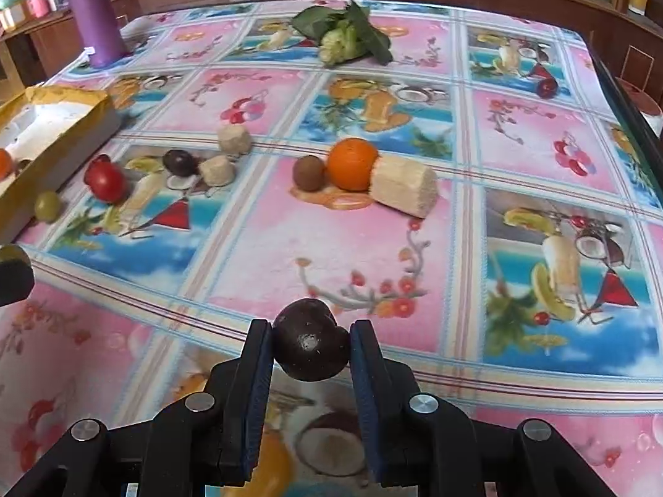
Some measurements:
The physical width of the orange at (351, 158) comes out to 3 centimeters.
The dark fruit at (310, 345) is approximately 2 centimeters in width.
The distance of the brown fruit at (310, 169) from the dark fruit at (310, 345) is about 14 centimeters.
